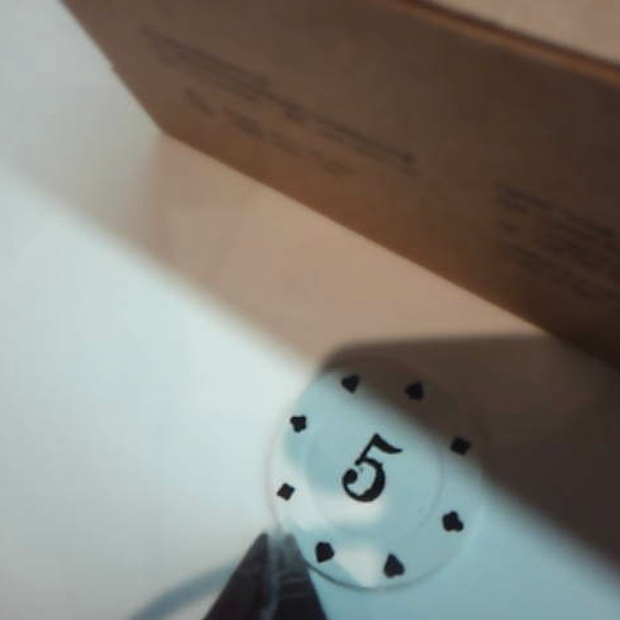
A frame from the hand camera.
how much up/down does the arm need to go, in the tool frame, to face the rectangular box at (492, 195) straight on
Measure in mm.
up by 55

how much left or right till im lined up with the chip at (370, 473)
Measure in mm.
right by 16

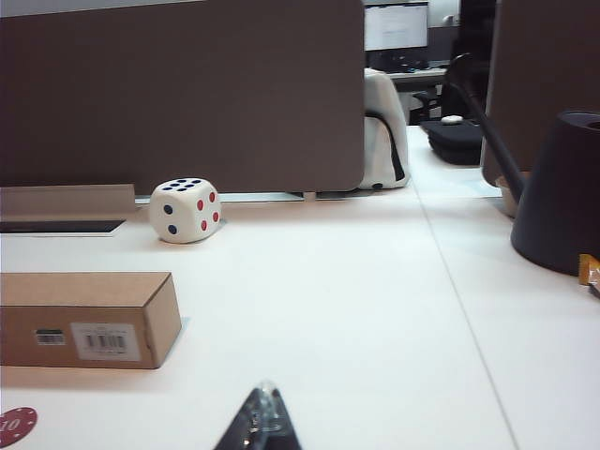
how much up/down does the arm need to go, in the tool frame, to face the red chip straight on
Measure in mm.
down by 231

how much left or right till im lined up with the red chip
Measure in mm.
left by 223

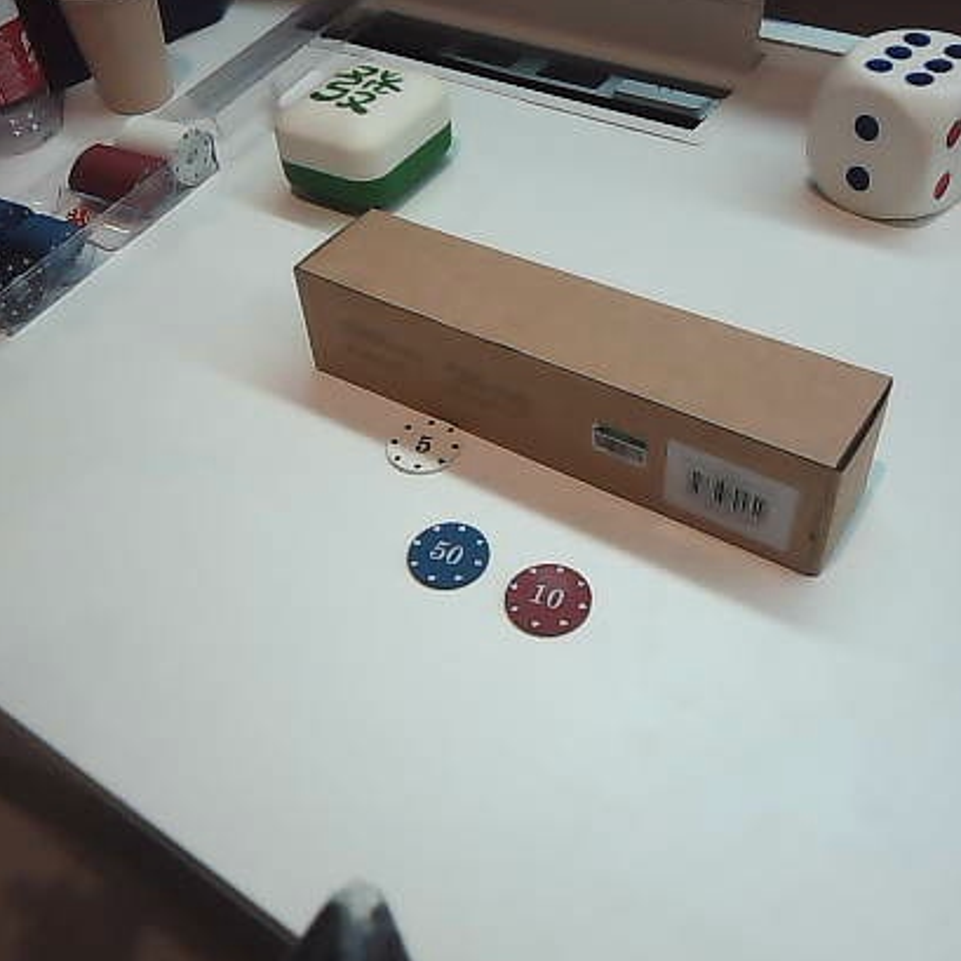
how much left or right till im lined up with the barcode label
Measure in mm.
right by 121

